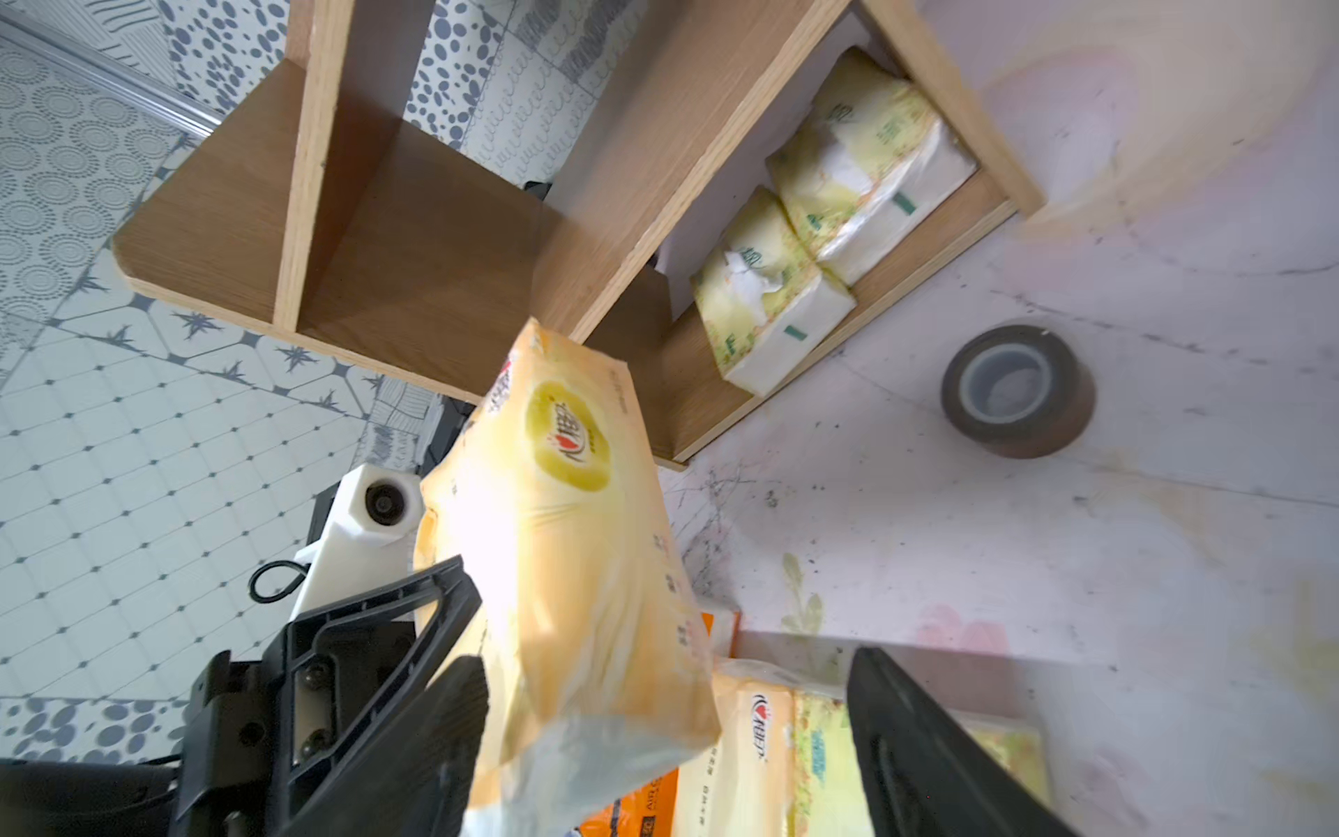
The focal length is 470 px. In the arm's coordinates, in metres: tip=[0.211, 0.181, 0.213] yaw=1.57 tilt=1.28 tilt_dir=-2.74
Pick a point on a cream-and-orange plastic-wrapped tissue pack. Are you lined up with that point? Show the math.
Cream-and-orange plastic-wrapped tissue pack: pixel (541, 495)
Where the gripper would land, going straight down: (687, 679)
Error right in the image ≈ -0.016 m
Error up in the image ≈ 0.036 m
Image right, in the arm's axes = (cos(yaw), sin(yaw)) = (cos(1.57), sin(1.57)) = (0.001, 1.000)
Image up, in the arm's axes = (-sin(yaw), cos(yaw)) = (-1.000, 0.001)
Move = error right × image right + error up × image up = -0.016 × (0.001, 1.000) + 0.036 × (-1.000, 0.001) = (-0.036, -0.016) m
Target = tip + move = (0.211, 0.181) + (-0.036, -0.016) = (0.175, 0.165) m
Length of the move = √((-0.036)² + (-0.016)²) = 0.039 m
Lined up (within 0.02 m)? 0.039 ≥ 0.02, so no
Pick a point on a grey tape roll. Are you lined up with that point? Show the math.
Grey tape roll: pixel (1015, 393)
Where the gripper would land, going straight down: (687, 679)
Error right in the image ≈ 0.045 m
Error up in the image ≈ 0.120 m
Image right, in the arm's axes = (cos(yaw), sin(yaw)) = (cos(1.57), sin(1.57)) = (0.001, 1.000)
Image up, in the arm's axes = (-sin(yaw), cos(yaw)) = (-1.000, 0.001)
Move = error right × image right + error up × image up = 0.045 × (0.001, 1.000) + 0.120 × (-1.000, 0.001) = (-0.120, 0.045) m
Target = tip + move = (0.211, 0.181) + (-0.120, 0.045) = (0.091, 0.226) m
Length of the move = √((-0.120)² + 0.045²) = 0.128 m
Lined up (within 0.02 m)? 0.128 ≥ 0.02, so no
